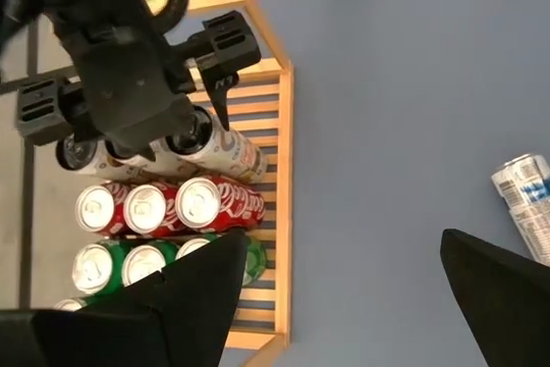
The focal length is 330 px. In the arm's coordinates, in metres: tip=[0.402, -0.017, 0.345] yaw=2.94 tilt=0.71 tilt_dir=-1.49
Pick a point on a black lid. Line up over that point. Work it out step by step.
Black lid: at (73, 153)
Spot straight below the gripper: (384, 283)
Offset right in the image: about -0.319 m
Offset up in the image: about 0.135 m
Image right, in the arm's axes = (cos(yaw), sin(yaw)) = (cos(2.94), sin(2.94)) = (-0.980, 0.200)
Image up, in the arm's axes = (-sin(yaw), cos(yaw)) = (-0.200, -0.980)
Move = offset right * image right + offset up * image up = -0.319 * (-0.980, 0.200) + 0.135 * (-0.200, -0.980) = (0.286, -0.196) m
New position = tip + move = (0.402, -0.017) + (0.286, -0.196) = (0.688, -0.213) m
Length of the move = sqrt(0.286^2 + (-0.196)^2) = 0.347 m
Lined up already (within 0.02 m)? 0.347 >= 0.02, so no
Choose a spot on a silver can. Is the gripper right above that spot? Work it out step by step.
Silver can: at (214, 148)
Spot straight below the gripper: (384, 283)
Offset right in the image: about -0.157 m
Offset up in the image: about 0.131 m
Image right, in the arm's axes = (cos(yaw), sin(yaw)) = (cos(2.94), sin(2.94)) = (-0.980, 0.200)
Image up, in the arm's axes = (-sin(yaw), cos(yaw)) = (-0.200, -0.980)
Move = offset right * image right + offset up * image up = -0.157 * (-0.980, 0.200) + 0.131 * (-0.200, -0.980) = (0.128, -0.160) m
New position = tip + move = (0.402, -0.017) + (0.128, -0.160) = (0.530, -0.177) m
Length of the move = sqrt(0.128^2 + (-0.160)^2) = 0.205 m
Lined up (within 0.02 m)? 0.205 >= 0.02, so no
